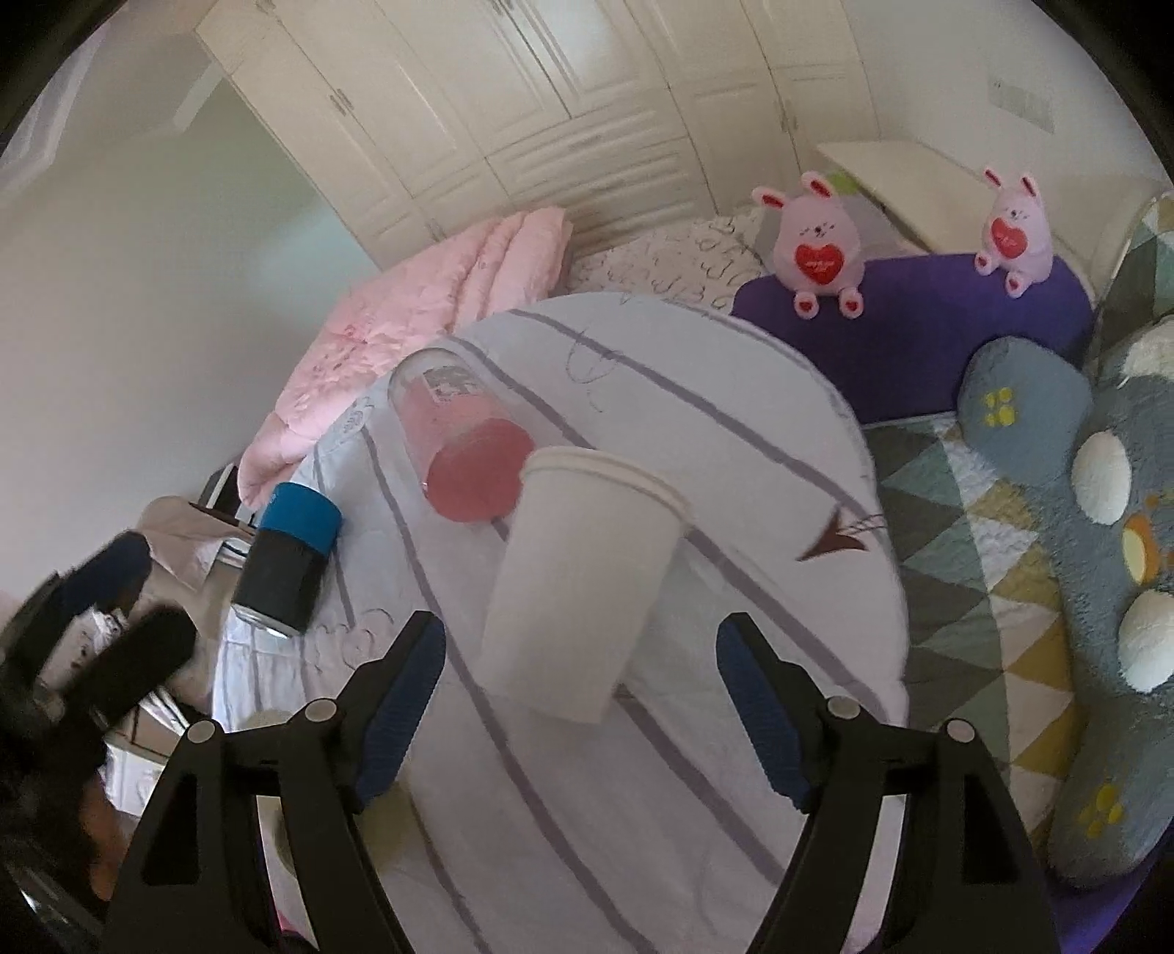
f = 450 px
Question: Should a person facing the camera turn left to look at the purple cushion @ (894, 362)?
Answer: yes

Question: One statement says the purple cushion @ (894, 362) is right of the image centre; another says it is left. Which should be accepted, the first or the second?
Answer: the first

